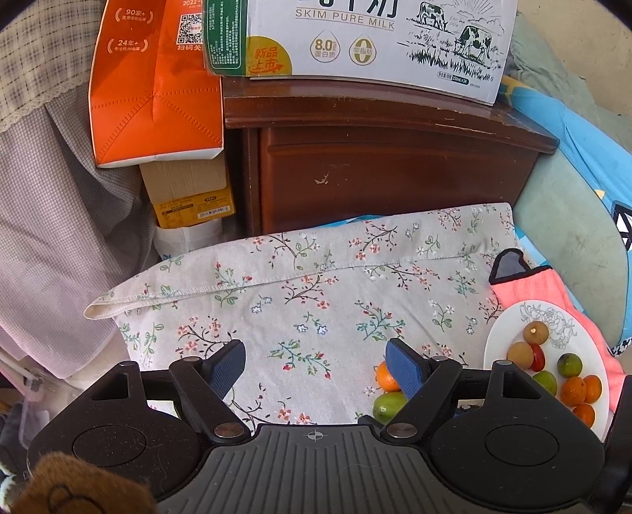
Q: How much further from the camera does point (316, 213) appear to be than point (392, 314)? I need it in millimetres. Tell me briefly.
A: Close to 47 millimeters.
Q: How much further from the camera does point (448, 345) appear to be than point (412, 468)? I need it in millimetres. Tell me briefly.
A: Close to 219 millimeters.
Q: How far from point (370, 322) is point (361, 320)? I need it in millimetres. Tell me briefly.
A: Roughly 9 millimeters.
